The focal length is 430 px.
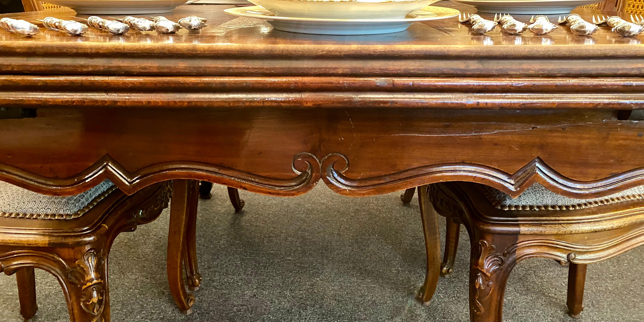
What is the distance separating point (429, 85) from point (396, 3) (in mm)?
104

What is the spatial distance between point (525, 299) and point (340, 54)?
0.99m

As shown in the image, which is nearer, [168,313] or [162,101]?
[162,101]

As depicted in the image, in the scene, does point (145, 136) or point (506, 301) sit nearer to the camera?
point (145, 136)

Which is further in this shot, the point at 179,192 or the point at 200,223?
the point at 200,223

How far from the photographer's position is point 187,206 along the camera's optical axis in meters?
0.96

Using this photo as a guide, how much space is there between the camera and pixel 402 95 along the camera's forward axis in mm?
426

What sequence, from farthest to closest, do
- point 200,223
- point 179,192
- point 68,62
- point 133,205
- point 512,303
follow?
point 200,223, point 512,303, point 179,192, point 133,205, point 68,62

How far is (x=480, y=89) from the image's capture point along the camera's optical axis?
0.42 metres

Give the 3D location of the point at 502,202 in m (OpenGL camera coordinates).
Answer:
(0.27, -0.06, -0.65)

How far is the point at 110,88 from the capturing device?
16.8 inches

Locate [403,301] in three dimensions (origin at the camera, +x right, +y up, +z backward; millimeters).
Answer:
(211, -362, -1103)

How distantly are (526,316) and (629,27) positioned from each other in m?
0.81

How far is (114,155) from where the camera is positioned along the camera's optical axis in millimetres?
497

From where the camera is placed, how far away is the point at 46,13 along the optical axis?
0.80 metres

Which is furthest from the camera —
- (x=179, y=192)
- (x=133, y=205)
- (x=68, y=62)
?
(x=179, y=192)

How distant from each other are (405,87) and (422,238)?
3.45ft

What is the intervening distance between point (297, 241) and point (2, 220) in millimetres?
853

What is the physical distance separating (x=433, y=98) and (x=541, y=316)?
89cm

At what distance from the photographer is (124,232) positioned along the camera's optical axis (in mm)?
1419

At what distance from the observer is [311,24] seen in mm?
483

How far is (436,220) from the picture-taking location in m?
1.05

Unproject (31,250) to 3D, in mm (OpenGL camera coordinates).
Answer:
(-413, -127, -607)
